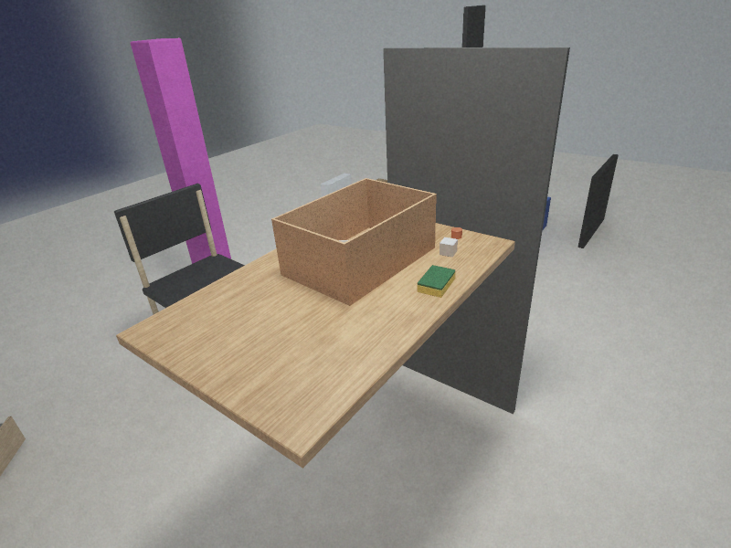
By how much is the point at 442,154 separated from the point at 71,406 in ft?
6.69

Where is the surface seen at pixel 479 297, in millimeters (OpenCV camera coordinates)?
(451, 92, 1827)

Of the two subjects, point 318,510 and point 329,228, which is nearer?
point 329,228

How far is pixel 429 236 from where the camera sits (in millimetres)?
1333

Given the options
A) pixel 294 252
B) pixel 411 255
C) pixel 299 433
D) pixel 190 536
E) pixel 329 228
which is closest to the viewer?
pixel 299 433

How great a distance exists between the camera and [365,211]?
4.851 feet

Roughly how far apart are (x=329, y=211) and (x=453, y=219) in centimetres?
58.8

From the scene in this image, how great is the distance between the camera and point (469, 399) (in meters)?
2.08

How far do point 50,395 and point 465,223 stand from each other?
2135mm

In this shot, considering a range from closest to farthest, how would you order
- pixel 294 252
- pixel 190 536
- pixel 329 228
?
1. pixel 294 252
2. pixel 329 228
3. pixel 190 536

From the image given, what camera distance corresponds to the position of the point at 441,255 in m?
1.33

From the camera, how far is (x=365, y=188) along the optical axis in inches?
57.03

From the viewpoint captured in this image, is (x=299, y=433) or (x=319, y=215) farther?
(x=319, y=215)

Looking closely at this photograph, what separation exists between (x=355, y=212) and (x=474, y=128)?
49.9 centimetres

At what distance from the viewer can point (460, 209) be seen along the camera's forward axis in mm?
1705

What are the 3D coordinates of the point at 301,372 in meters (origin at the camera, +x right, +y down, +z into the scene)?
(-0.129, 0.200, 0.936)

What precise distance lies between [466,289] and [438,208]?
0.66 meters

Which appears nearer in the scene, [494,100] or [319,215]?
[319,215]

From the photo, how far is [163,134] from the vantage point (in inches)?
87.28

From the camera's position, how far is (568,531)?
1545 mm

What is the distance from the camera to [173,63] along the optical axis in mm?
2080

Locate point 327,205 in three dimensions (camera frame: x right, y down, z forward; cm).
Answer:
(-11.0, -19.8, 133.8)

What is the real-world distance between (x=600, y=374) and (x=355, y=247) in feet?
5.43
